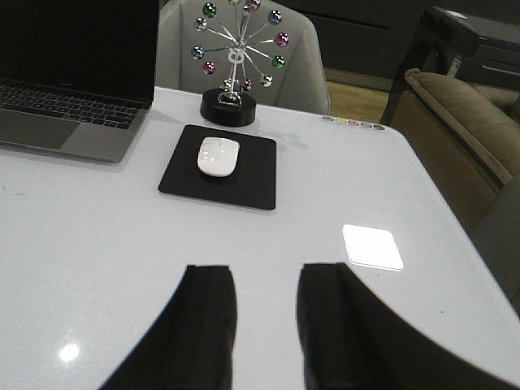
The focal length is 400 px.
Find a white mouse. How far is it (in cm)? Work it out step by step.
Position in the image: (217, 158)
Edges: (198, 153), (236, 160)
Span in the image = √((236 − 198)² + (160 − 153)²) = 39 px
Real span ≈ 5.8 cm
Distance = focal length × real span ÷ span in the image = 400 × 5.8 ÷ 39 = 59.5 cm
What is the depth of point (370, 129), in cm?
84.2
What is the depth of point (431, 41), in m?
1.945
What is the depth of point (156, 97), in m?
0.782
